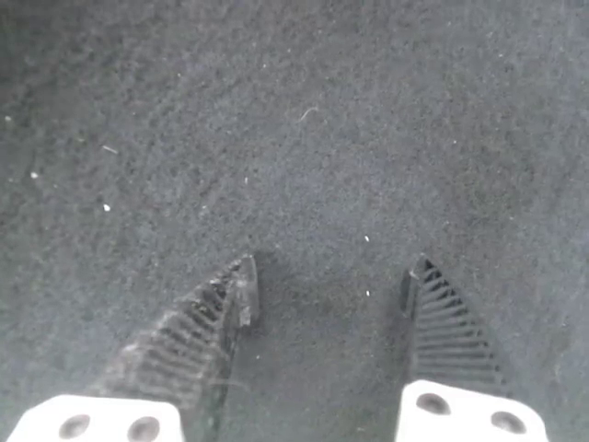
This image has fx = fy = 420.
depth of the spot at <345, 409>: 0.140 m
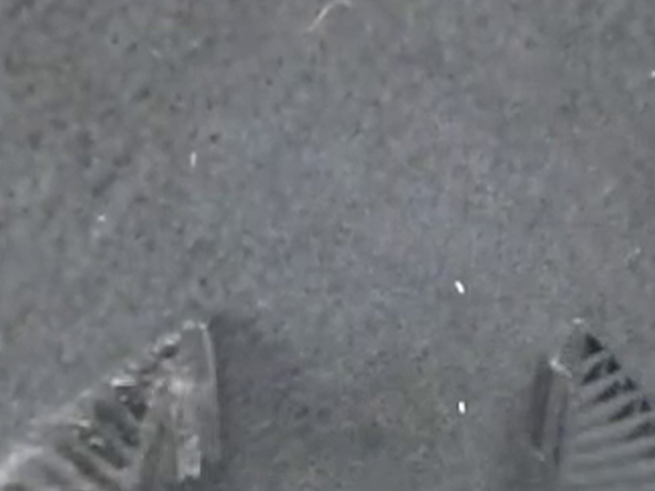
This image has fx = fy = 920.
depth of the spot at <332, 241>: 0.127 m
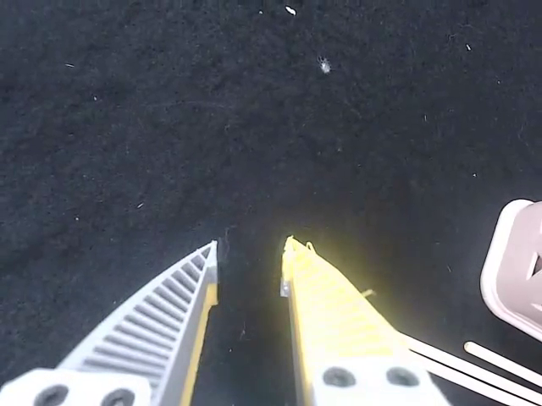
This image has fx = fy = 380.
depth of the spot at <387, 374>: 0.076 m
